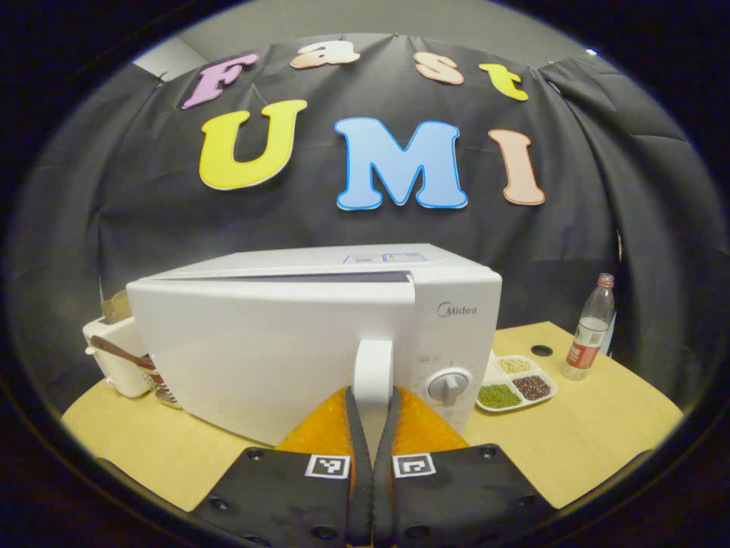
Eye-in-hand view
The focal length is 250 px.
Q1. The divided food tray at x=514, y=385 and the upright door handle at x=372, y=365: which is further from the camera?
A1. The divided food tray.

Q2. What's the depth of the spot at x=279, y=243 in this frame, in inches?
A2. 23.7 inches.

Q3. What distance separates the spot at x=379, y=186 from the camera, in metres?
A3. 0.598 metres.

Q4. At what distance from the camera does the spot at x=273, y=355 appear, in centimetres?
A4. 16.7 centimetres.

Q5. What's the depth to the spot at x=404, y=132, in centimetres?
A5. 58.0 centimetres.

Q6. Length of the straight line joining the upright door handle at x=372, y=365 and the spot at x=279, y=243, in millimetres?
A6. 543 millimetres.

